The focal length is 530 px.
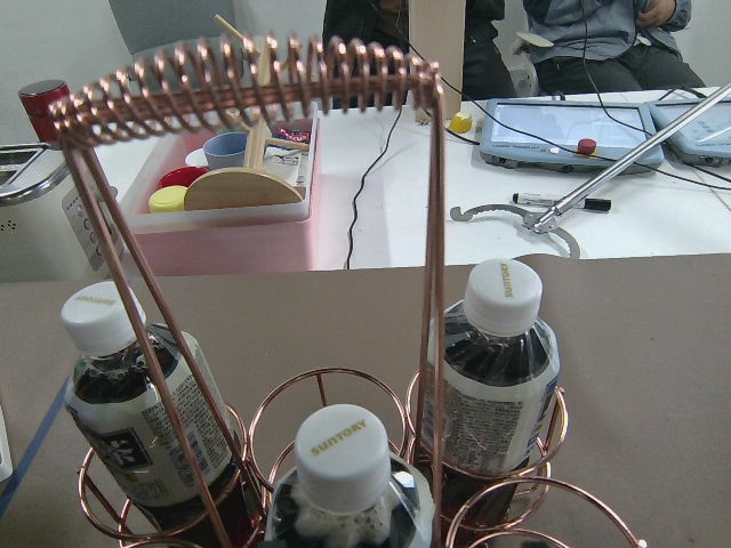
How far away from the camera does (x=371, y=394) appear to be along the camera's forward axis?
0.445m

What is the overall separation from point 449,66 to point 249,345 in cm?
75.4

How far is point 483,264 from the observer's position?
0.754ft

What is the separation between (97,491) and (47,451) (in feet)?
0.555

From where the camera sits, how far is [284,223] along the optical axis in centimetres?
65.1

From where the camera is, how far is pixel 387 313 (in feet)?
1.701

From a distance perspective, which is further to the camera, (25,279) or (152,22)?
(152,22)

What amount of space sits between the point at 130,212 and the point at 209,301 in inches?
8.63

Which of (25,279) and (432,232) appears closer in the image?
(432,232)

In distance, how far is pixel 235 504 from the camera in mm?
295

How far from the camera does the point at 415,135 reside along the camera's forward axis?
1.046 m

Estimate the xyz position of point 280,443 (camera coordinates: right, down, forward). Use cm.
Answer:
(-6.7, 13.0, 41.5)

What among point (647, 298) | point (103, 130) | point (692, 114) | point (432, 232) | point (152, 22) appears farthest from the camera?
point (152, 22)

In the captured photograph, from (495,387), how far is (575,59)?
6.119 feet

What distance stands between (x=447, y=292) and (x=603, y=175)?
0.432 m

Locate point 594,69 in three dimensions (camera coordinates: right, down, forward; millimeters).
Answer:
(751, -685, 1745)

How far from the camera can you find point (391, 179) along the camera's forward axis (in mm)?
921

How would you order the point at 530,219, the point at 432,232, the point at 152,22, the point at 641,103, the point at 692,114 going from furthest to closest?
the point at 152,22 → the point at 641,103 → the point at 692,114 → the point at 530,219 → the point at 432,232

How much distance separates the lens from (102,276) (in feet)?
2.328

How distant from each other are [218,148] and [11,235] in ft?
0.943

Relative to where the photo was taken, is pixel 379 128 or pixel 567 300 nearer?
pixel 567 300

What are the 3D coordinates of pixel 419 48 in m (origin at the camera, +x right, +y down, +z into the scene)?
(0.101, -0.432, 1.004)

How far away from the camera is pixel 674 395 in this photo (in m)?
0.424
